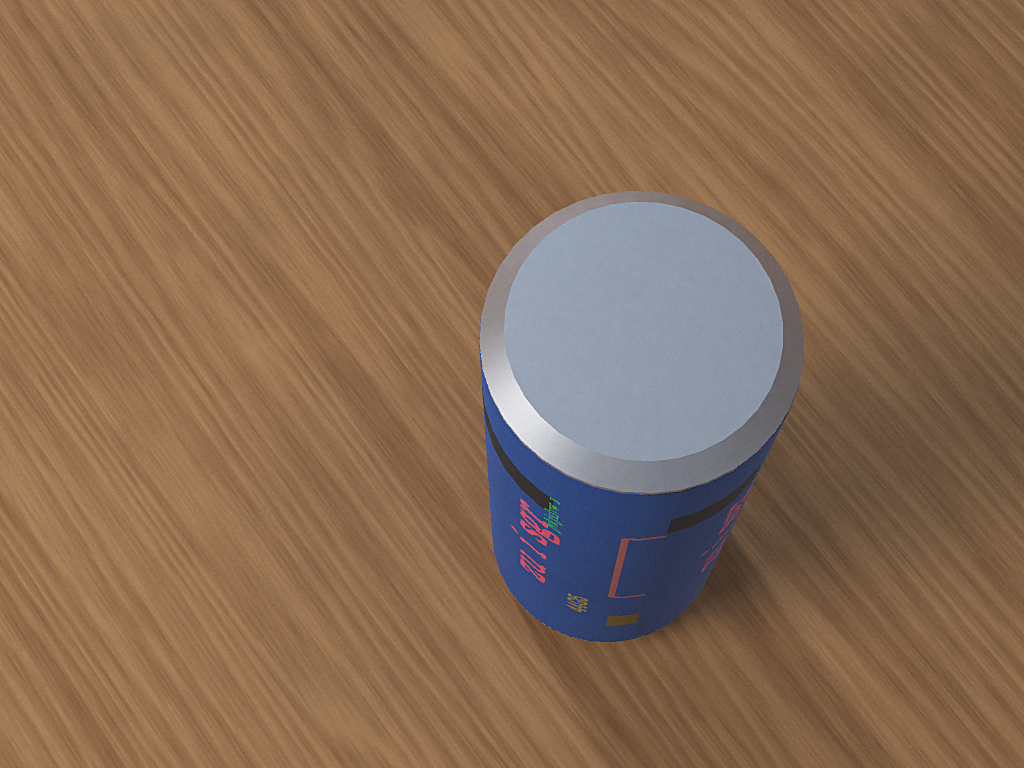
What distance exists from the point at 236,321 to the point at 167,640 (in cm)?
8.2

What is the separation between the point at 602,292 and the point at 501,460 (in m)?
0.040

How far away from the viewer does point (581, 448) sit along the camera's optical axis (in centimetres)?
25.1

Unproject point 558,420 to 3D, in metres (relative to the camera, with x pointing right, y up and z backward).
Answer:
(0.007, -0.006, -0.252)

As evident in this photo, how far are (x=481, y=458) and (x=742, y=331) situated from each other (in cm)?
14.3

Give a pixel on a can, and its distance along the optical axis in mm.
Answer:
(629, 405), 253 mm

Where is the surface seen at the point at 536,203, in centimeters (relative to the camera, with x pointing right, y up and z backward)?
(0.6, 4.7, -41.3)

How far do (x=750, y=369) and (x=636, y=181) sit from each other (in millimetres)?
168

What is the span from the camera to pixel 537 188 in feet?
1.361

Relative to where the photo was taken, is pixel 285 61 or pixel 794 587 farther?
pixel 285 61

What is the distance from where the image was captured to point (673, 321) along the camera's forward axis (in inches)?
10.14

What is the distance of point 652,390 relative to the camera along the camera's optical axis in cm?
25.4

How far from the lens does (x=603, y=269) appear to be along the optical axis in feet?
0.856

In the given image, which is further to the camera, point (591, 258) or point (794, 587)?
point (794, 587)

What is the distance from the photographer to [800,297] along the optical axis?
40.4 cm

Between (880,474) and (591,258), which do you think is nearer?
(591,258)

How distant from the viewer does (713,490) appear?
260 millimetres

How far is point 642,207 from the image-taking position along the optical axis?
10.41 inches
